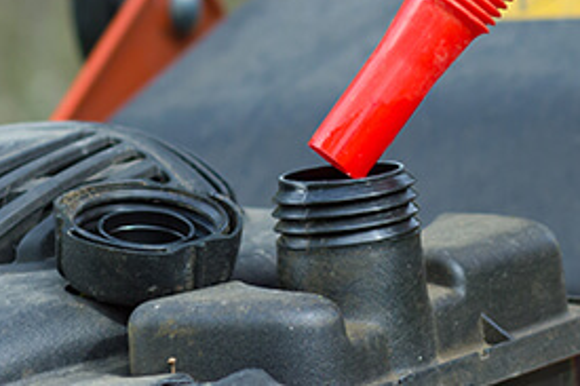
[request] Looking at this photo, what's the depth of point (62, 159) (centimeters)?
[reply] Its depth is about 73 cm.
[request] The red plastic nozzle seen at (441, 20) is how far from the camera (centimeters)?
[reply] Roughly 64 cm from the viewpoint.
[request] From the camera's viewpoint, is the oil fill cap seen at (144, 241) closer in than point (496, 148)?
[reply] Yes.
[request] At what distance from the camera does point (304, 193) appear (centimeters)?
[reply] Maybe 64 cm.
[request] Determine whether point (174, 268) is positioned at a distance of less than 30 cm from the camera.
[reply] No.
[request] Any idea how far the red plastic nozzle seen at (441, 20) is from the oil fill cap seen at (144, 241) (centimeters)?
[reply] I get 11 cm.
